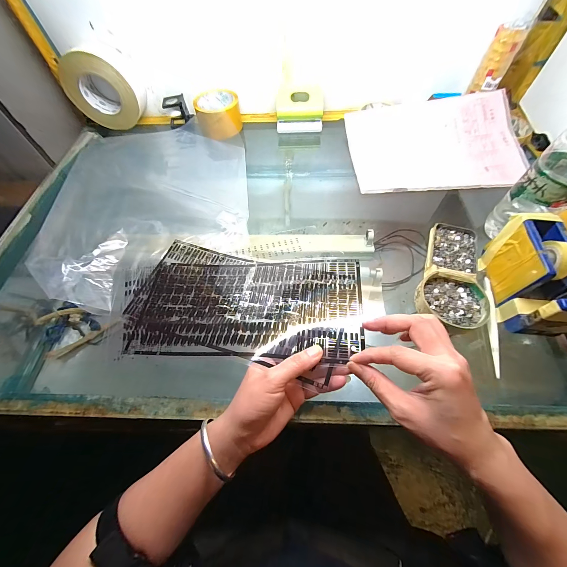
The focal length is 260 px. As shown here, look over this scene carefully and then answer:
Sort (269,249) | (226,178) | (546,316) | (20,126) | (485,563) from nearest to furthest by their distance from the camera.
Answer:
(485,563)
(546,316)
(269,249)
(226,178)
(20,126)

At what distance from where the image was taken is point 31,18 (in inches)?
18.32

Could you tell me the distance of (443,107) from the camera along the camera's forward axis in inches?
21.08

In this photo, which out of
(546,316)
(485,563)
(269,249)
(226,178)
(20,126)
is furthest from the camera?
(20,126)

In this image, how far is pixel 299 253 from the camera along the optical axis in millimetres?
396

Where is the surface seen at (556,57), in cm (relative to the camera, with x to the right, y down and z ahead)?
(52.2, -43.1, 48.9)

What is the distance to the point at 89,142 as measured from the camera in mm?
587

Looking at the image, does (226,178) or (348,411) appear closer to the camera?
(348,411)

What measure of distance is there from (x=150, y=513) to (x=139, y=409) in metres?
0.105

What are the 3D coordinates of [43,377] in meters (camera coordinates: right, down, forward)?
(-0.462, 0.181, 0.495)

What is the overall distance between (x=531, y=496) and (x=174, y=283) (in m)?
0.423

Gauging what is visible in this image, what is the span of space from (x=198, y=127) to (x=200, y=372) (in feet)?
1.787

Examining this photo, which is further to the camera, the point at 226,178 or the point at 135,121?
the point at 135,121

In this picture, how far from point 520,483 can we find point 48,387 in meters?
0.693

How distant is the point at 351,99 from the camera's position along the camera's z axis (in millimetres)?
586

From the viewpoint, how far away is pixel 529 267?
29.7 cm

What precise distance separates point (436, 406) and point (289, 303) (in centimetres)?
17.4

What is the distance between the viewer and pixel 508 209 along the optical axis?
14.57 inches

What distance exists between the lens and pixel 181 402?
11.92 inches

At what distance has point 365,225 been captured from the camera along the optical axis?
0.648 m

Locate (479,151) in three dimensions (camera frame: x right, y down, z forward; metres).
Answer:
(0.382, -0.257, 0.500)

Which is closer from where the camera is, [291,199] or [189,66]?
[189,66]

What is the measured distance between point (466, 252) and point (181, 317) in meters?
0.417
